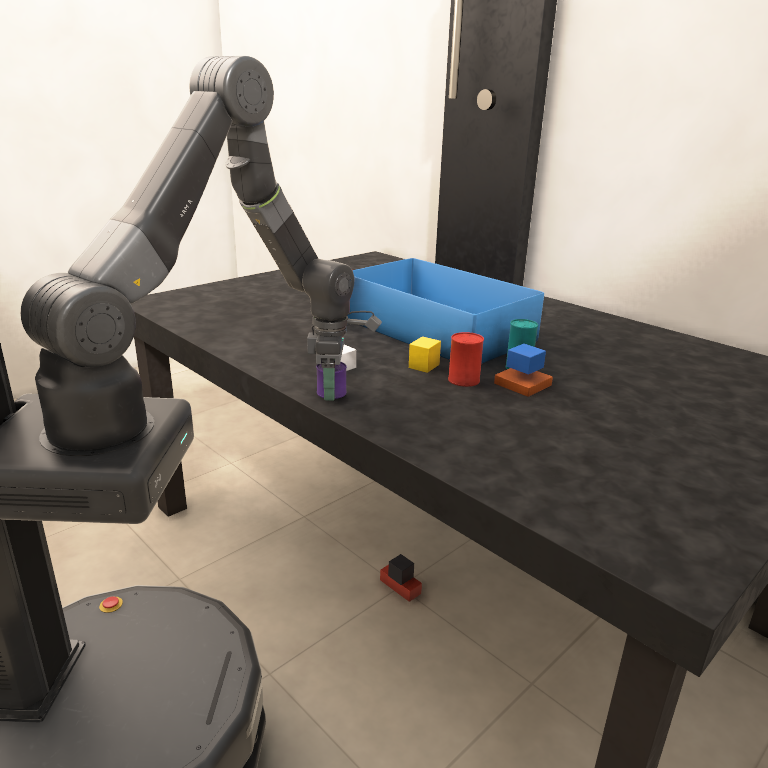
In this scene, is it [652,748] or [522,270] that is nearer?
[652,748]

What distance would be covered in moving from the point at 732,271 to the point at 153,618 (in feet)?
5.327

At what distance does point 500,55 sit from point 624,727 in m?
1.750

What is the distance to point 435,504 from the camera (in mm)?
1083

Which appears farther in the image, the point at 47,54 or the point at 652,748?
the point at 47,54

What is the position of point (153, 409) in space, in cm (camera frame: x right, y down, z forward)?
(-38.4, 4.2, 107.2)

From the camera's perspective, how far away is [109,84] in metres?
2.736

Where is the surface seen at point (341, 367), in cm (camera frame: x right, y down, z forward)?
(-8.6, -3.4, 130.9)

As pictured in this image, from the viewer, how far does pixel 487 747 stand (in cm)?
140.6

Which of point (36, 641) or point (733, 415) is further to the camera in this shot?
point (733, 415)

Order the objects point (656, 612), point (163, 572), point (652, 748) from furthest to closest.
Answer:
point (163, 572)
point (652, 748)
point (656, 612)

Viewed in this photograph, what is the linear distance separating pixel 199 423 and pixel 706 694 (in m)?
2.025

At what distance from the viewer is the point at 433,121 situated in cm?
221.1

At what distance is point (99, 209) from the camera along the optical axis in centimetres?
286.9

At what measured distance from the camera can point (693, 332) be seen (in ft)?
5.800

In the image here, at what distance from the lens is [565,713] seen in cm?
148.8

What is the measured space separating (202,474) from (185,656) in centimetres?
111.5

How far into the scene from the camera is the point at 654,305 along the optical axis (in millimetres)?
1826

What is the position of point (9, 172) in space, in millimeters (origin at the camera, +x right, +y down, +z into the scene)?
(-1502, -848, 2583)

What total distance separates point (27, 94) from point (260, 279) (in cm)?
134.7

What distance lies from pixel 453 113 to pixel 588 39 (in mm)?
463

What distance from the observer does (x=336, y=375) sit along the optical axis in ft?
4.227

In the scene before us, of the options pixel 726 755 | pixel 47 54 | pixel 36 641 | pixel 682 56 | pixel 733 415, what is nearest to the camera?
pixel 36 641
